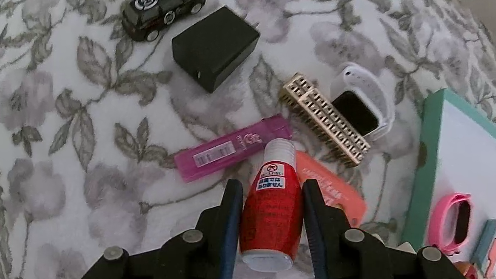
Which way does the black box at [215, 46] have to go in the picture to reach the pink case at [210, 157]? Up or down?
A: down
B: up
A
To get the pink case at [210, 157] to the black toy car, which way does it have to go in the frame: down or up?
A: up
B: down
A
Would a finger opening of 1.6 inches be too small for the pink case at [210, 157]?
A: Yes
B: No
B
